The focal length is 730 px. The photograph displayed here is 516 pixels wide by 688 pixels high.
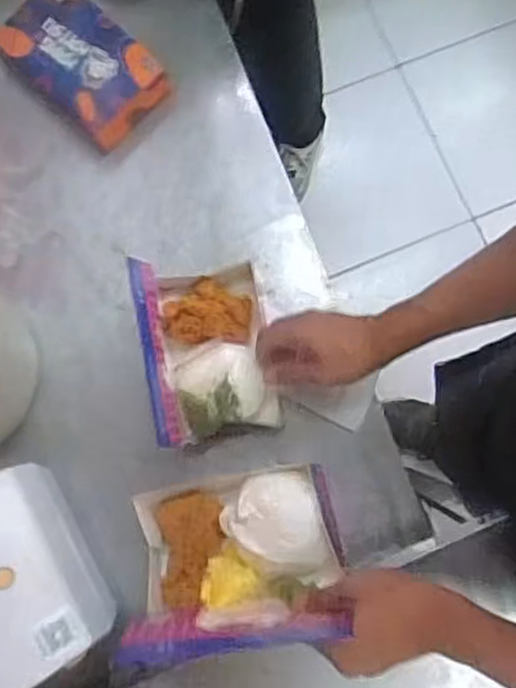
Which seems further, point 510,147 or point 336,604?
point 510,147

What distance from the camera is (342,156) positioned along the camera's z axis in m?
1.622

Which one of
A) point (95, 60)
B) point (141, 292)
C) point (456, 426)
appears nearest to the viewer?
point (141, 292)

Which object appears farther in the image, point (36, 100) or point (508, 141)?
point (508, 141)

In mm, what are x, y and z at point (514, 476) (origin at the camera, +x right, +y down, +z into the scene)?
(256, 130, 731)

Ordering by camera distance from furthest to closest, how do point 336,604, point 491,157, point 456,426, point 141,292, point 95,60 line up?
point 491,157 → point 456,426 → point 95,60 → point 141,292 → point 336,604

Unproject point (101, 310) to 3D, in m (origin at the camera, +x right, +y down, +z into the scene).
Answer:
(-0.177, -0.040, 0.832)

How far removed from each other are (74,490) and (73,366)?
133 mm

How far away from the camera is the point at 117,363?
0.839 metres

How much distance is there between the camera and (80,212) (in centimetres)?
84.0

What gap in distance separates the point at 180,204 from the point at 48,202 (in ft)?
0.499

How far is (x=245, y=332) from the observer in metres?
0.795

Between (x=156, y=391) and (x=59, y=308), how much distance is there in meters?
0.207

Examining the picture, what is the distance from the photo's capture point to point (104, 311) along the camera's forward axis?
0.833 metres

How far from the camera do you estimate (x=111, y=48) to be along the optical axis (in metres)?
0.795

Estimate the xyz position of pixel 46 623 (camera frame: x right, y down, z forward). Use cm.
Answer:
(-17.7, 23.2, 65.3)

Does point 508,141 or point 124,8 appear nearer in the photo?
point 124,8

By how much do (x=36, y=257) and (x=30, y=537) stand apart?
0.310 metres

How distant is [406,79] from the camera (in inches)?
66.36

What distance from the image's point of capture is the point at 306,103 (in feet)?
4.998

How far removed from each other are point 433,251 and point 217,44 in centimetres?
90.4

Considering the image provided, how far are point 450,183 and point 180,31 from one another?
94.5cm

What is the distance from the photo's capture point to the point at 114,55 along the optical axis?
79.4 centimetres
